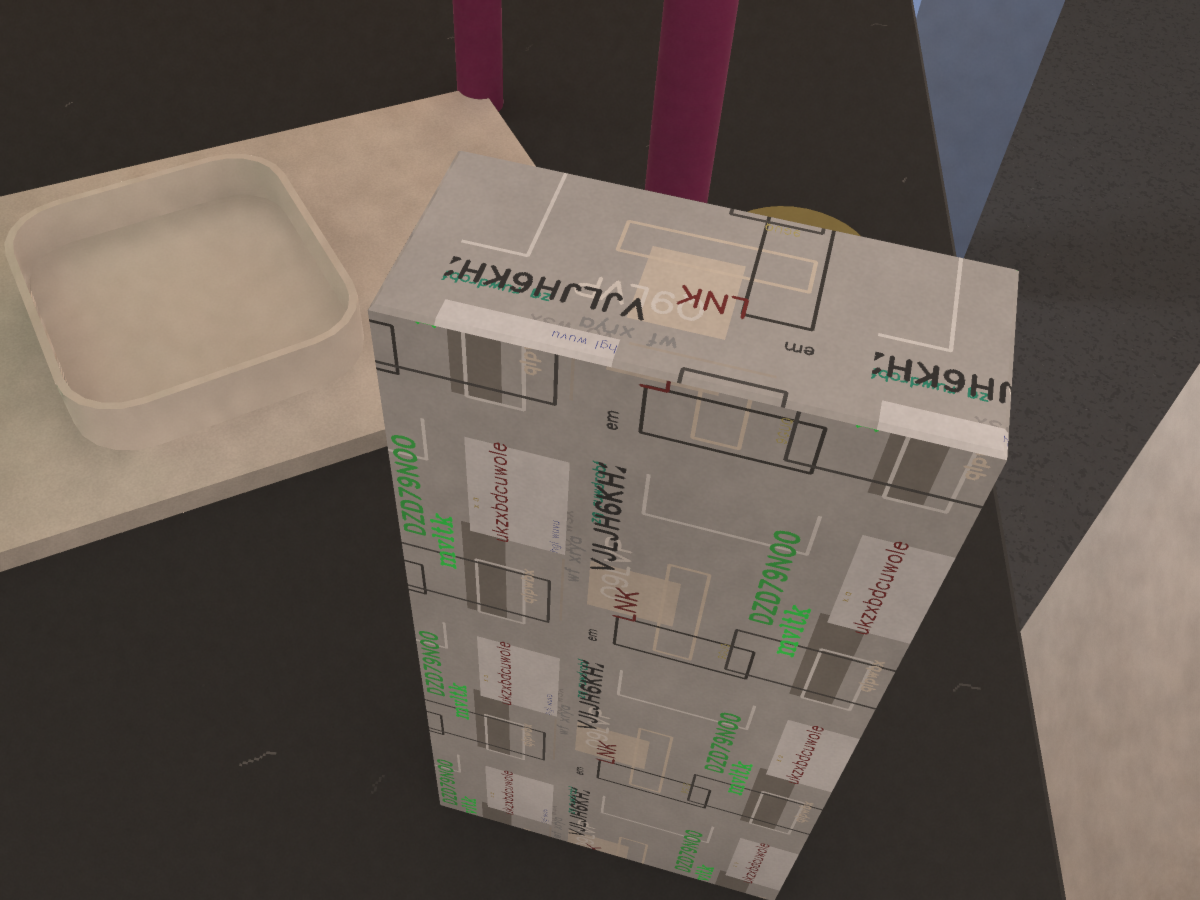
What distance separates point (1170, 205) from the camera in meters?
1.922

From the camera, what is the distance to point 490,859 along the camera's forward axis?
30.9 cm

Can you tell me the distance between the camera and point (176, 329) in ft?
1.331

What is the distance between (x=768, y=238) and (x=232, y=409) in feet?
0.821

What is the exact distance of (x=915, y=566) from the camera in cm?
18.1

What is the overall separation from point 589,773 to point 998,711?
0.139 m

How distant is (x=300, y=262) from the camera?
0.430 m

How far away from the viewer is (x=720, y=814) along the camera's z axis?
27.2cm

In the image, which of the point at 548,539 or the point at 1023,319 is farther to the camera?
the point at 1023,319

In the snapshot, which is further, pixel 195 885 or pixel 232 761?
pixel 232 761

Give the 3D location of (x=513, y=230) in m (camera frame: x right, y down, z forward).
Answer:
(-0.013, -0.034, 0.180)

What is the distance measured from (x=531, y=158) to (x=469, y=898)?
308 millimetres

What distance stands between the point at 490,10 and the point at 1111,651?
0.758m

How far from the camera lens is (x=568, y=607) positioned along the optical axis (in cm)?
21.8

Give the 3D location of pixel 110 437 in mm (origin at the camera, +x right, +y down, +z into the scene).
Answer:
(-156, -4, 370)

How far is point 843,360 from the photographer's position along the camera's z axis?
167 mm

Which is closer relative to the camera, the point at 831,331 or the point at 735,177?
the point at 831,331
